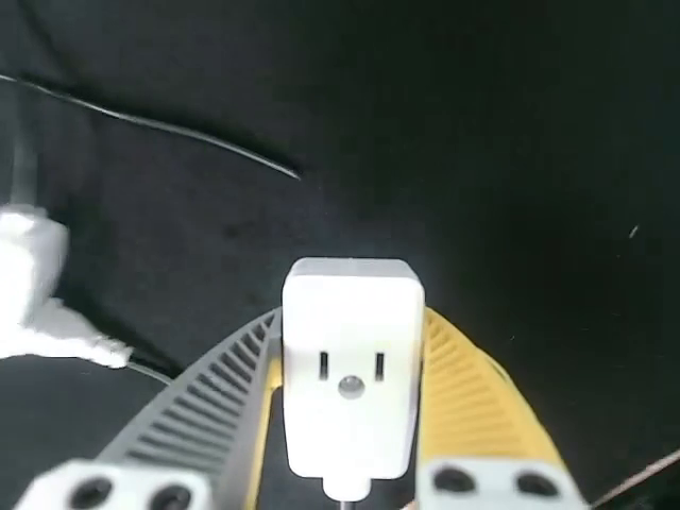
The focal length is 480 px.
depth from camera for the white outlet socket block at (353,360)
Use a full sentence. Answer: The z-distance from the camera to the white outlet socket block at (353,360) is 11.6 centimetres.
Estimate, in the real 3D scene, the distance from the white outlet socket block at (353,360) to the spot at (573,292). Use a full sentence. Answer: The 3D distance between the white outlet socket block at (353,360) and the spot at (573,292) comes to 11.5 centimetres.
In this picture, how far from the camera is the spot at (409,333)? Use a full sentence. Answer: Looking through the camera, the spot at (409,333) is about 11.5 centimetres away.
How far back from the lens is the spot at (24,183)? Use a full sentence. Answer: In camera coordinates, the spot at (24,183) has a depth of 18.6 centimetres.
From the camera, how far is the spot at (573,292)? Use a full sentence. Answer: The spot at (573,292) lies at roughly 18.8 centimetres from the camera.
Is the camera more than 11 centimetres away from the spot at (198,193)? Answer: yes
